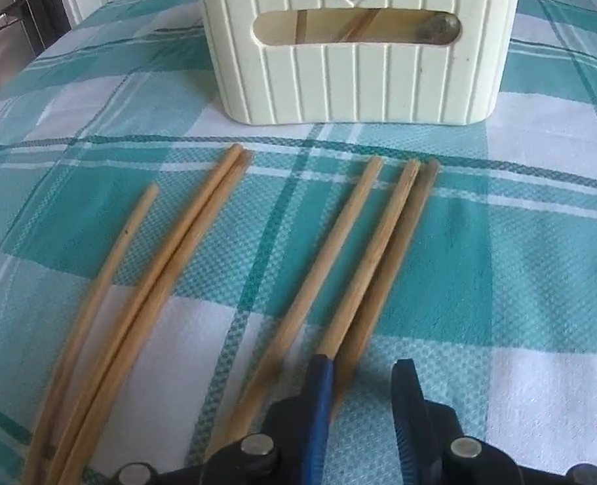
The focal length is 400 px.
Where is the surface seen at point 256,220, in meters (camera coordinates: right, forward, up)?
(-0.018, 0.174, 0.009)

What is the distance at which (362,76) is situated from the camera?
185mm

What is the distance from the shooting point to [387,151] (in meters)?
0.19

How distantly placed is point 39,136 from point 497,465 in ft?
1.12

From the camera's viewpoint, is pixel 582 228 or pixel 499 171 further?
pixel 499 171

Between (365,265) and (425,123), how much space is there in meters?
0.10

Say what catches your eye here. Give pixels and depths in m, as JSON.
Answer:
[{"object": "cream utensil holder", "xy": [359, 38], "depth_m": 0.169}]

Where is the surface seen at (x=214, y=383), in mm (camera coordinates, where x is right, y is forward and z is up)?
(-30, 131, -48)

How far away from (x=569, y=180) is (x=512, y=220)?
0.05 metres

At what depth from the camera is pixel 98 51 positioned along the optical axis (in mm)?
356

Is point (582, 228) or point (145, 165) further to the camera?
point (145, 165)

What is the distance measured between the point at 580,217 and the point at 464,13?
108mm

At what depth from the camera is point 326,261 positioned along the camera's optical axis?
0.15 metres

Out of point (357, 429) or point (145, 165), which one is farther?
point (145, 165)

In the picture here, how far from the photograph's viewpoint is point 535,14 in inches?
12.01

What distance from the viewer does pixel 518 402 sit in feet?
0.36

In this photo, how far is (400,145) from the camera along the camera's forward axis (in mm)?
194

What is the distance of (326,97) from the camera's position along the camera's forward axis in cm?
19.8
